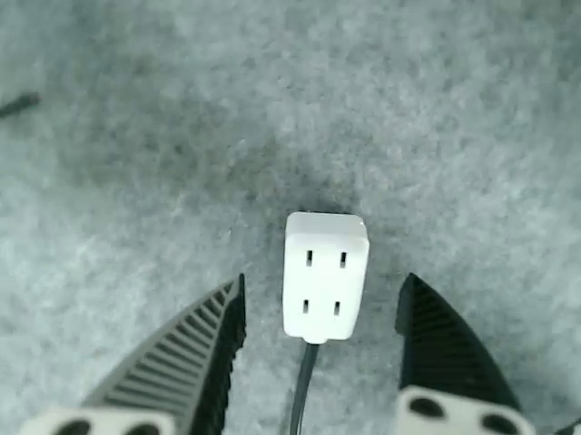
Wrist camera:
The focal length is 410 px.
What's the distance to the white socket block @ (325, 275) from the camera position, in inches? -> 5.9 in
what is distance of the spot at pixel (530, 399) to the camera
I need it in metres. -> 0.189 m
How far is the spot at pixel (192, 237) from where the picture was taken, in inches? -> 6.7 in
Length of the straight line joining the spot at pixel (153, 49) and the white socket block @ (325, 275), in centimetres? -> 10.0 cm
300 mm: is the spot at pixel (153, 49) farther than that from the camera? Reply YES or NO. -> NO
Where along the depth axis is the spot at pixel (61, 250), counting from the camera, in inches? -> 6.8 in
